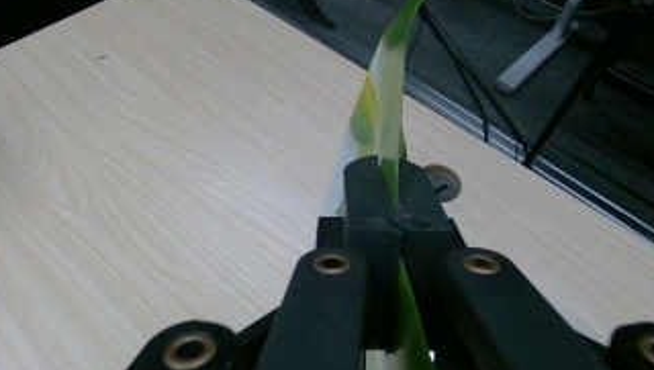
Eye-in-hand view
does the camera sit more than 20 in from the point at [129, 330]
No
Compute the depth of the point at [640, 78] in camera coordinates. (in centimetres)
89.2 cm
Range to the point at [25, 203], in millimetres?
457 mm
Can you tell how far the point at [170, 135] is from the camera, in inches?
19.9 in
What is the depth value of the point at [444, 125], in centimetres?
52.2 cm
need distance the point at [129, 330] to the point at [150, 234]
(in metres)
0.092 m
